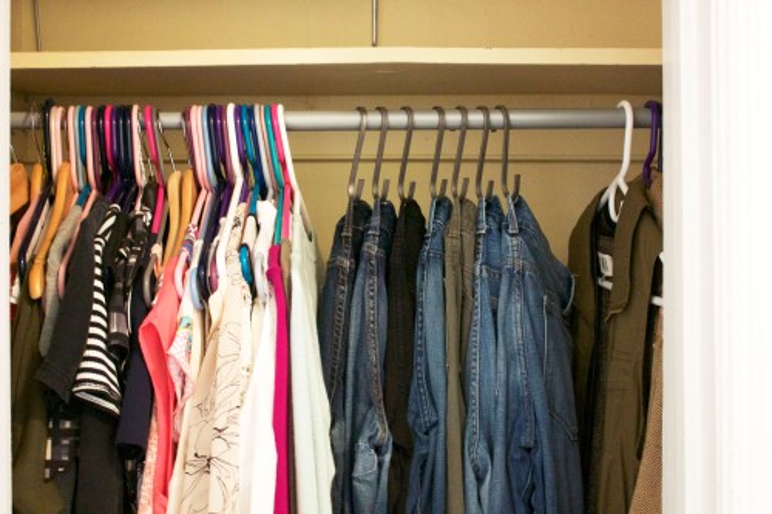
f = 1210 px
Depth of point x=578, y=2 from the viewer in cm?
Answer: 187
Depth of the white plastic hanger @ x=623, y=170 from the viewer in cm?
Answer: 153
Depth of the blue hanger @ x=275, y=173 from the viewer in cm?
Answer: 154
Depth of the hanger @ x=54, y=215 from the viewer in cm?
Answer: 152
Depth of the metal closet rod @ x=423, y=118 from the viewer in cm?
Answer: 157
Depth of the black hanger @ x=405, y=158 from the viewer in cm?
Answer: 157
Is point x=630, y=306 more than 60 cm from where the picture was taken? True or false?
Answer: true
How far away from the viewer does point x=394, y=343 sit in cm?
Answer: 148
